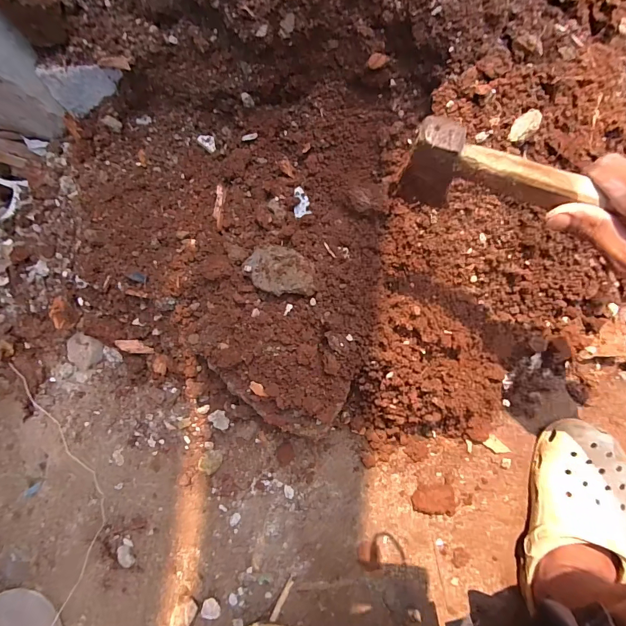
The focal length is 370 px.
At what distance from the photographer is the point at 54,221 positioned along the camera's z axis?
56.8 centimetres

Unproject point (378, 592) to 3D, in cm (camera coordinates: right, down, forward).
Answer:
(9.2, 39.2, 52.2)

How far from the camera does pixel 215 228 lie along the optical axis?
479 mm

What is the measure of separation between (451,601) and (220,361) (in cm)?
45.5

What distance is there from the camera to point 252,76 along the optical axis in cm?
47.8

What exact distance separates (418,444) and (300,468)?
0.173 meters

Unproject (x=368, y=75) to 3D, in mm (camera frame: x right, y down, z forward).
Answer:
(67, -287, 448)

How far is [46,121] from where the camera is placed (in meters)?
0.587

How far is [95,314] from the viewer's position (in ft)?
1.787

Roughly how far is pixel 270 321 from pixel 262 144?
257 millimetres

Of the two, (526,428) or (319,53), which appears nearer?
(319,53)

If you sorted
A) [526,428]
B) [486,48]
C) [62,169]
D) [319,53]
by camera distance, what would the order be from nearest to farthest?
[486,48] → [319,53] → [526,428] → [62,169]

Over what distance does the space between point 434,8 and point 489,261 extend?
10.70 inches

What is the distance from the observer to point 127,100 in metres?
0.550

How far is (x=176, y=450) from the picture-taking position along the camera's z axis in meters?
0.578

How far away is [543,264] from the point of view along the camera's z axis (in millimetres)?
443

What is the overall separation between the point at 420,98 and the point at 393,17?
91 millimetres

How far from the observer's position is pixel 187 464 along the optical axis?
0.575 metres

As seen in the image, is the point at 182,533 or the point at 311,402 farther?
the point at 182,533

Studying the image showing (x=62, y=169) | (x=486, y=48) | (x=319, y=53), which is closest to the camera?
(x=486, y=48)

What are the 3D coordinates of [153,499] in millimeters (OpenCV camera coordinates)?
(-250, 294, 587)

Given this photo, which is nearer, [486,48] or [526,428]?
[486,48]

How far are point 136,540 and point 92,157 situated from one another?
0.596m
